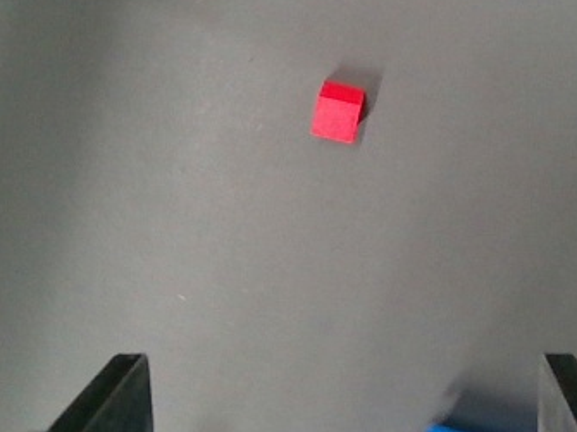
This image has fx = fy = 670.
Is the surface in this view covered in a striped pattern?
No, the surface is plain grey with only a few faint specks.

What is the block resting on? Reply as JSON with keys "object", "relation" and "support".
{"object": "block", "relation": "on", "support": "flat surface"}

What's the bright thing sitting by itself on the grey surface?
It's a small red cube-shaped block.

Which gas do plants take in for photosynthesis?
Carbon dioxide

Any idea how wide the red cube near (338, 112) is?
0.041 meters

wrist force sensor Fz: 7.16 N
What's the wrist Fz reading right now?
The wrist Fz reading is 7.16 N.

